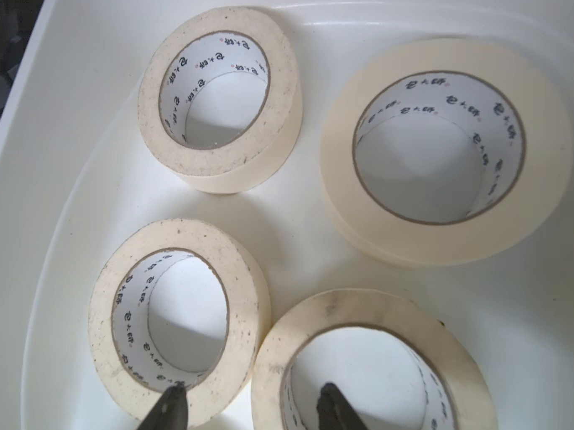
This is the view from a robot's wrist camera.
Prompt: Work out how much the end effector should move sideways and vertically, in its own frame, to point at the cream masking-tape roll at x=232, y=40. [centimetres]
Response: Left 1.4 cm, up 11.6 cm.

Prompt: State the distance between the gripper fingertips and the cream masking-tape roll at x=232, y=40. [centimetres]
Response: 21.0 cm.

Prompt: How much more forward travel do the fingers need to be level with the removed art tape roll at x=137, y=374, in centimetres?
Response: 6.0 cm.

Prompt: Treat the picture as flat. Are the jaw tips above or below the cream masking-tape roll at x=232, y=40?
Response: Below.

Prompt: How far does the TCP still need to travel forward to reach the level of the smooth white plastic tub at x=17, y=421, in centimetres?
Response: 5.4 cm.

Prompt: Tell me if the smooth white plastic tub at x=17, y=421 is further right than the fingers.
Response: Nope.

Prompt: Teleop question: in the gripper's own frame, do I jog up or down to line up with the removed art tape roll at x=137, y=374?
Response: Down.

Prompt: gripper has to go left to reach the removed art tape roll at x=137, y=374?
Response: Yep.

